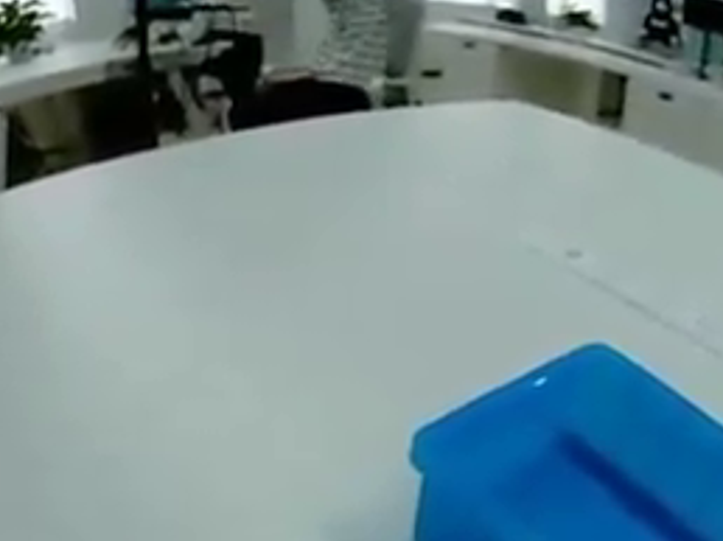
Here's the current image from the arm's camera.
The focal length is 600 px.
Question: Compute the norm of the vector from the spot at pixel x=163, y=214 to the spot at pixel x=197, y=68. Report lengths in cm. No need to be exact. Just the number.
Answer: 190

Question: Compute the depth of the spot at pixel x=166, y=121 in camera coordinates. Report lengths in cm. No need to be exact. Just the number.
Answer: 228

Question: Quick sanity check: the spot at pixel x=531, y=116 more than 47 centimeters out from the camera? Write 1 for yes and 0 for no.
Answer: 1

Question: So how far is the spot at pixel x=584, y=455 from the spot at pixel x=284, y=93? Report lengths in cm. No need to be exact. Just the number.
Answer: 203

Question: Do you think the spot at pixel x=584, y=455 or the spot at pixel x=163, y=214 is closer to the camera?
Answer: spot at pixel x=584, y=455

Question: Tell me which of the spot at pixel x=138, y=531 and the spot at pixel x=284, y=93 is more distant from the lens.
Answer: spot at pixel x=284, y=93

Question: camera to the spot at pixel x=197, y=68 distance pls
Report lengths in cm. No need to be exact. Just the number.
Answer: 219

